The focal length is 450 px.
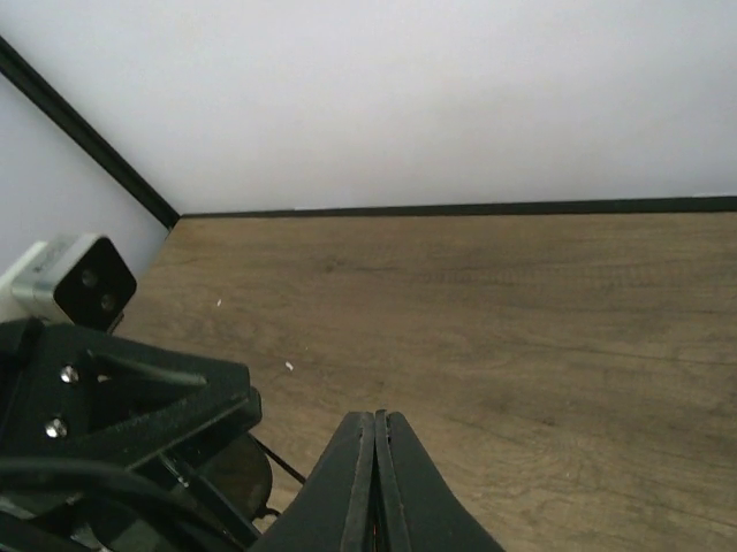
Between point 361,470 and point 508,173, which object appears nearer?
point 361,470

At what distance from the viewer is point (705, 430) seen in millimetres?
346

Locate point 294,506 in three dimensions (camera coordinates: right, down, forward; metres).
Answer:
(-0.009, 0.030, 0.058)

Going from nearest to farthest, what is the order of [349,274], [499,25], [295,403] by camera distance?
1. [499,25]
2. [295,403]
3. [349,274]

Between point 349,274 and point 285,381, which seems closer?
point 285,381

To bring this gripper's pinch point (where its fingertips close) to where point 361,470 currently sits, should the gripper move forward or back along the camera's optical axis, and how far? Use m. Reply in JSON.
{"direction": "back", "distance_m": 0.026}

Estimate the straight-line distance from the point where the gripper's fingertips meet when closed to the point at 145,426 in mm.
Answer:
99

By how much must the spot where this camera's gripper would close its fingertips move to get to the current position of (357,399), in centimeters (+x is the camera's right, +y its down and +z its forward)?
(-1.1, 9.7, 38.3)

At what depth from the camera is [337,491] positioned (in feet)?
0.203

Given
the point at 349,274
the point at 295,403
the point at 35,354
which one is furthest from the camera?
the point at 349,274

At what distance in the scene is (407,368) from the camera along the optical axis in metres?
0.478

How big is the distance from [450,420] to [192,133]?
546 mm

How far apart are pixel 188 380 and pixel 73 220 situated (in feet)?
2.353

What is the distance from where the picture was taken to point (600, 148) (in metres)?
0.476

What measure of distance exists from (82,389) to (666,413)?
0.408 m

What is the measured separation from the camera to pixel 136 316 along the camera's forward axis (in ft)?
2.342

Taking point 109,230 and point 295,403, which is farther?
point 109,230

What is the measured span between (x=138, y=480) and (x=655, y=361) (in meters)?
0.406

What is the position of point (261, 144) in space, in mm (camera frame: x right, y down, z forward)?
(-149, -188, 641)

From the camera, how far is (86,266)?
8.16 inches

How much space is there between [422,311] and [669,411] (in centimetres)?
24.8

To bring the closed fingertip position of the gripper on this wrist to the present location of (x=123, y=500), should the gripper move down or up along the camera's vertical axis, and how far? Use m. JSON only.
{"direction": "down", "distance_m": 0.044}

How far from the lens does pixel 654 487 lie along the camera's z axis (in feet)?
1.109

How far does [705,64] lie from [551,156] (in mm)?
156

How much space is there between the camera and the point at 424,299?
52.2 centimetres

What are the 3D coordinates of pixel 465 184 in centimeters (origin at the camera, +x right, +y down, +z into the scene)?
(12.9, -11.8, 58.0)

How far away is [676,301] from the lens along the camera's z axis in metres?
0.412
